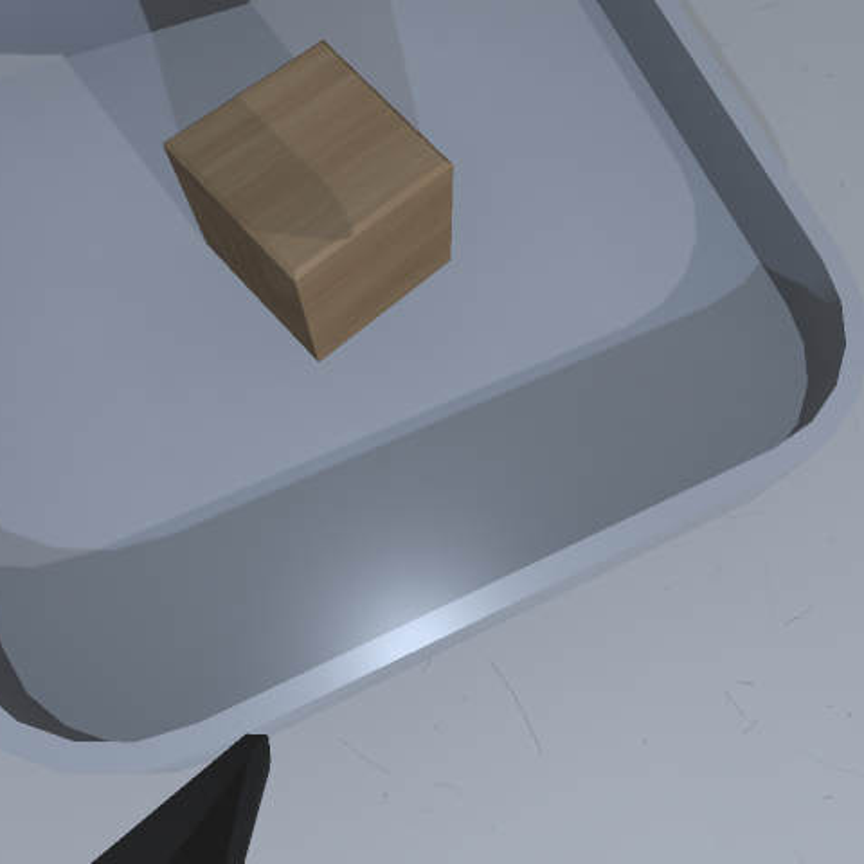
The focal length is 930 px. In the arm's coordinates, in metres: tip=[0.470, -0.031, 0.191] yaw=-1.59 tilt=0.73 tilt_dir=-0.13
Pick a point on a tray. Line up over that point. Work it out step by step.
Tray: pixel (387, 459)
Going straight down, the gripper lands at: (524, 759)
Offset right in the picture ≈ -0.034 m
Offset up in the picture ≈ 0.064 m
Picture right, in the arm's axes = (cos(yaw), sin(yaw)) = (cos(-1.59), sin(-1.59)) = (-0.019, -1.000)
Picture up, in the arm's axes = (-sin(yaw), cos(yaw)) = (1.000, -0.019)
Move = offset right × picture right + offset up × picture up = -0.034 × (-0.019, -1.000) + 0.064 × (1.000, -0.019) = (0.065, 0.033) m
Target = tip + move = (0.470, -0.031) + (0.065, 0.033) = (0.535, 0.002) m
Distance to move = √(0.065² + 0.033²) = 0.073 m
Lined up to begin with (within 0.02 m)? 0.073 ≥ 0.02, so no
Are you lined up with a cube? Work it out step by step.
Cube: pixel (317, 197)
Going straight down, the gripper lands at: (524, 759)
Offset right in the picture ≈ -0.049 m
Offset up in the picture ≈ 0.105 m
Picture right, in the arm's axes = (cos(yaw), sin(yaw)) = (cos(-1.59), sin(-1.59)) = (-0.019, -1.000)
Picture up, in the arm's axes = (-sin(yaw), cos(yaw)) = (1.000, -0.019)
Move = offset right × picture right + offset up × picture up = -0.049 × (-0.019, -1.000) + 0.105 × (1.000, -0.019) = (0.106, 0.047) m
Target = tip + move = (0.470, -0.031) + (0.106, 0.047) = (0.576, 0.016) m
Distance to move = √(0.106² + 0.047²) = 0.116 m
Lined up (within 0.02 m)? 0.116 ≥ 0.02, so no
